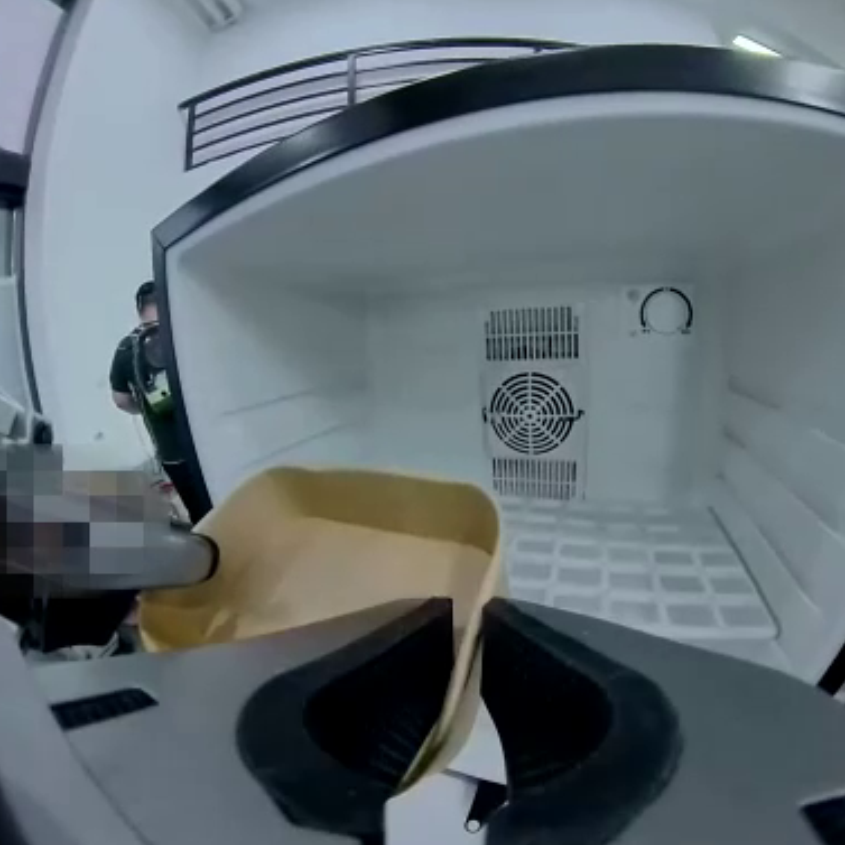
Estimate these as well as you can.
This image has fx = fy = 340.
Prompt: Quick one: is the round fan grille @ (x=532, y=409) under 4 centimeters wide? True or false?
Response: False.

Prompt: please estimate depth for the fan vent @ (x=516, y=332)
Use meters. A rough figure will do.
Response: Approximately 0.31 meters.

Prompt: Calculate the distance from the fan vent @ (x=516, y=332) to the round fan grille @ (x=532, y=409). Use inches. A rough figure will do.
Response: Approximately 3 inches.

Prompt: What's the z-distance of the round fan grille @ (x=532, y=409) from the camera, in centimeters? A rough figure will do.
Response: Approximately 31 centimeters.

